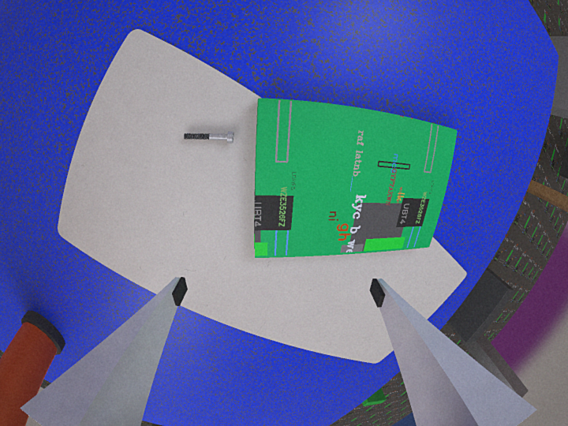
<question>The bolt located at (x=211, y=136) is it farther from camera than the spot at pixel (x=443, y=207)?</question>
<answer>No</answer>
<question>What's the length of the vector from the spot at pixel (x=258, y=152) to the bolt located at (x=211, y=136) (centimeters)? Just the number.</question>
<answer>3.8</answer>
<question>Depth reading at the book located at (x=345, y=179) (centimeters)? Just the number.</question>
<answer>19.0</answer>
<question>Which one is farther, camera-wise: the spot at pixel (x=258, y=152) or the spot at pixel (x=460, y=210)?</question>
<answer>spot at pixel (x=460, y=210)</answer>
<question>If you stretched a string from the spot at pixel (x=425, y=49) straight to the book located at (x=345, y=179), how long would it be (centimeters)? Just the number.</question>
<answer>15.7</answer>
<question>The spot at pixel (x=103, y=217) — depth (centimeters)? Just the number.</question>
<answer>18.7</answer>
